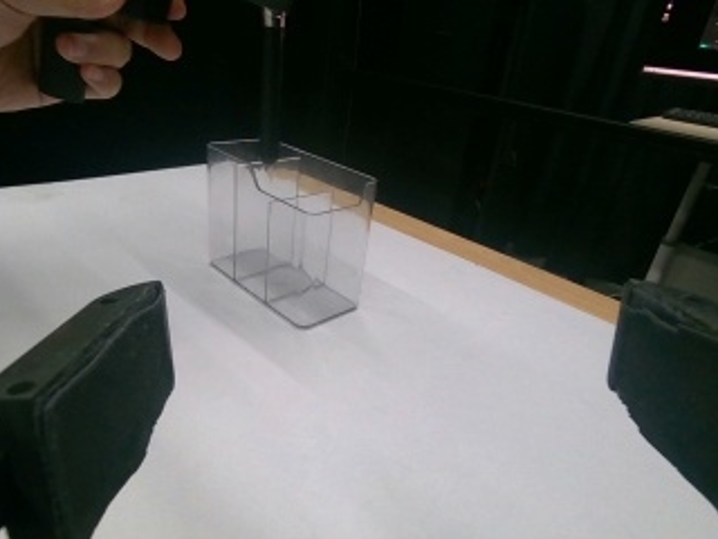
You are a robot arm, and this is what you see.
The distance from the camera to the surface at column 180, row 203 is 52.4 centimeters.
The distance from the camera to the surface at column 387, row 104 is 165.8 centimeters.
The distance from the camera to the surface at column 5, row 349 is 27.8 centimeters.
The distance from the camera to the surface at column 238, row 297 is 36.8 centimeters.
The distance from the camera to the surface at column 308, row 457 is 24.1 centimeters.
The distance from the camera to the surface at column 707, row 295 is 150.7 centimeters.
